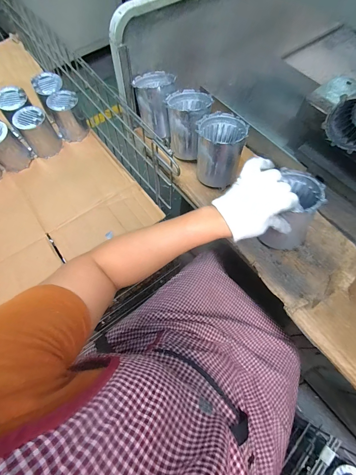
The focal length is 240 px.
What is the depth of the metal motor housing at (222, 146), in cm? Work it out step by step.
Endpoints: (222, 112), (222, 189)
True span ≈ 16.1 cm
Span in pixels = 189 − 112 = 77 px
Distance from the camera = focal length × true span ÷ span in pixels = 240 × 16.1 ÷ 77 = 50.2 cm
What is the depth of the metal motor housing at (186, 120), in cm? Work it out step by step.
Endpoints: (197, 90), (177, 159)
True span ≈ 15.9 cm
Span in pixels = √((197 − 177)² + (159 − 90)²) = 72 px
Distance from the camera = focal length × true span ÷ span in pixels = 240 × 15.9 ÷ 72 = 53.0 cm
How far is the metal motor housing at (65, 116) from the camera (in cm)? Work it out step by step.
Endpoints: (56, 92), (82, 140)
True span ≈ 17.1 cm
Span in pixels = √((82 − 56)² + (140 − 92)²) = 55 px
Distance from the camera = focal length × true span ÷ span in pixels = 240 × 17.1 ÷ 55 = 74.6 cm
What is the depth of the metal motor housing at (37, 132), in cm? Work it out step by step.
Endpoints: (20, 108), (56, 154)
True span ≈ 17.5 cm
Span in pixels = √((56 − 20)² + (154 − 108)²) = 58 px
Distance from the camera = focal length × true span ÷ span in pixels = 240 × 17.5 ÷ 58 = 72.4 cm
